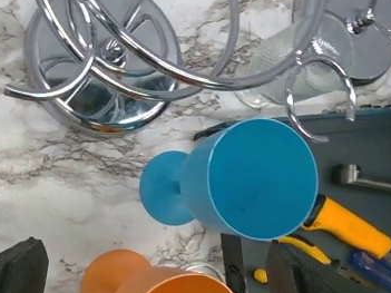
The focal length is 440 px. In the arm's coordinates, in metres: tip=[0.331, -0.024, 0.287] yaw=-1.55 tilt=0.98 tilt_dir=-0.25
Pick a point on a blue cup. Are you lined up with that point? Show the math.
Blue cup: pixel (261, 178)
Where the gripper would land, going straight down: (57, 230)
Error right in the image ≈ 0.142 m
Error up in the image ≈ 0.042 m
Image right, in the arm's axes = (cos(yaw), sin(yaw)) = (cos(-1.55), sin(-1.55)) = (0.021, -1.000)
Image up, in the arm's axes = (-sin(yaw), cos(yaw)) = (1.000, 0.021)
Move = error right * image right + error up * image up = 0.142 * (0.021, -1.000) + 0.042 * (1.000, 0.021) = (0.045, -0.141) m
Goal = tip + move = (0.331, -0.024) + (0.045, -0.141) = (0.376, -0.165) m
Distance to move = sqrt(0.045^2 + (-0.141)^2) = 0.148 m
Lined up (within 0.02 m)? 0.148 >= 0.02, so no
